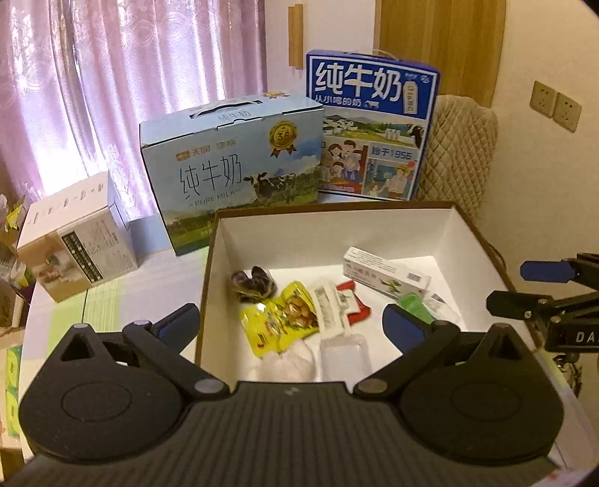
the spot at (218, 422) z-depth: 2 inches
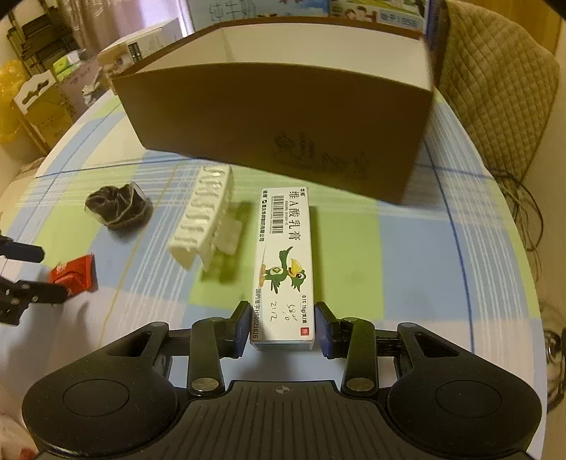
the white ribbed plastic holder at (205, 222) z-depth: 7 inches
